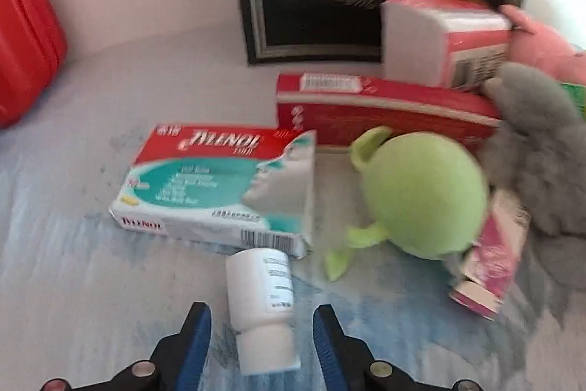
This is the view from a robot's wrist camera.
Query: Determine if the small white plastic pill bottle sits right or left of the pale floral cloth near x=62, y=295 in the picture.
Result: right
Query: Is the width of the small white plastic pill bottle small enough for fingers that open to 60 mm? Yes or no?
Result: yes
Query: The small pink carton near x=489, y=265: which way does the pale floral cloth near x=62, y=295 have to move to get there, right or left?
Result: right
